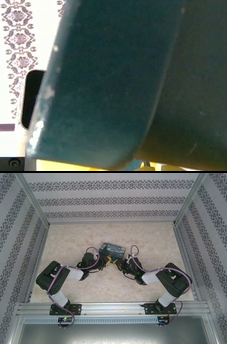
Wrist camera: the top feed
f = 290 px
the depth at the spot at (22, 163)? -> 0.177 m from the camera.
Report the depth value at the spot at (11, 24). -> It's 0.749 m away.
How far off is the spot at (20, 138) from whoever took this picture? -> Approximately 0.200 m.
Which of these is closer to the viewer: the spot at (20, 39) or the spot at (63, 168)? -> That would be the spot at (63, 168).
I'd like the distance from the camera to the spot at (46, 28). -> It's roughly 0.759 m from the lens.
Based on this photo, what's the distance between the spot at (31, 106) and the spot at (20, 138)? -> My estimate is 0.022 m.
